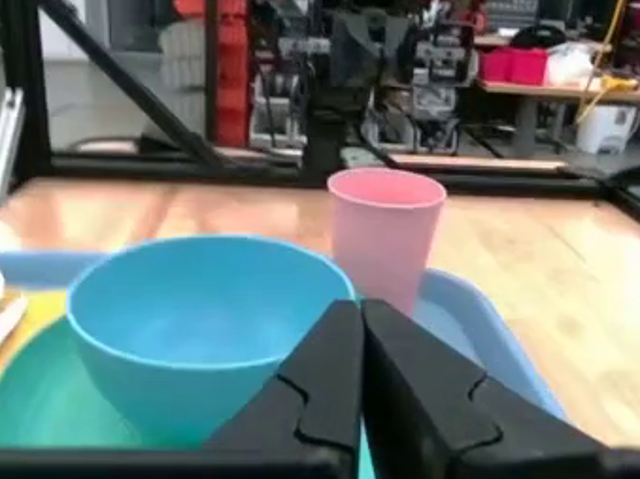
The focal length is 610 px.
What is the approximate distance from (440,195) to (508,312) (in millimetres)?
133

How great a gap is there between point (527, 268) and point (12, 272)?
0.451 metres

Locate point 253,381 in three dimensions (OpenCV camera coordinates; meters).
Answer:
(-0.029, 0.061, 0.262)

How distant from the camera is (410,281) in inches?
16.87

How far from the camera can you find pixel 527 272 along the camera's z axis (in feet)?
1.874

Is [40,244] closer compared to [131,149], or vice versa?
[40,244]

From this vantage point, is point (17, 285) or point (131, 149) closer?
point (17, 285)

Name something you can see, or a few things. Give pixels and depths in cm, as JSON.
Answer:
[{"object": "bowl", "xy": [199, 319], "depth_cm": 37.7}]

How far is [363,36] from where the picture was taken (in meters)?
0.532

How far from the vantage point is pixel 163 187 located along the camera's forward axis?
0.732 metres

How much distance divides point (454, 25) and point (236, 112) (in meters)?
2.107

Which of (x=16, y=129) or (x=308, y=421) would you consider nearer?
(x=308, y=421)

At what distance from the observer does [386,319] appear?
9.7 cm

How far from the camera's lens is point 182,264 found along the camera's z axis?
14.89 inches

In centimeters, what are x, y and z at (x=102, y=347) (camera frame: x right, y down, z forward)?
(-9.4, 4.7, 26.0)

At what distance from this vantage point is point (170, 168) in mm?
751

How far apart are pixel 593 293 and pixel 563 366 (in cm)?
13.9

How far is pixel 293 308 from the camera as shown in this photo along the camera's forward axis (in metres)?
0.367
